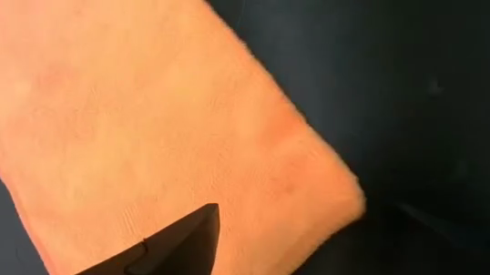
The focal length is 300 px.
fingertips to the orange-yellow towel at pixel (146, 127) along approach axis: 0.037 metres.
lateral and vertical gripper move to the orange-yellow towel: Left 0.072 metres, then up 0.026 metres.
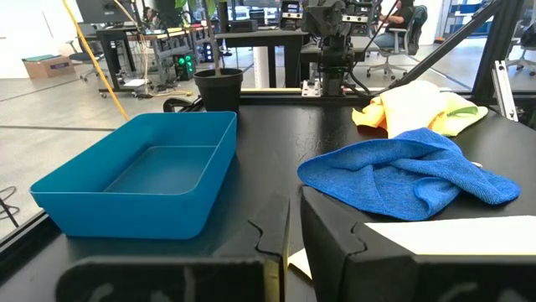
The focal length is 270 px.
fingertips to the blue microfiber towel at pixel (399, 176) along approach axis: 0.253 metres.
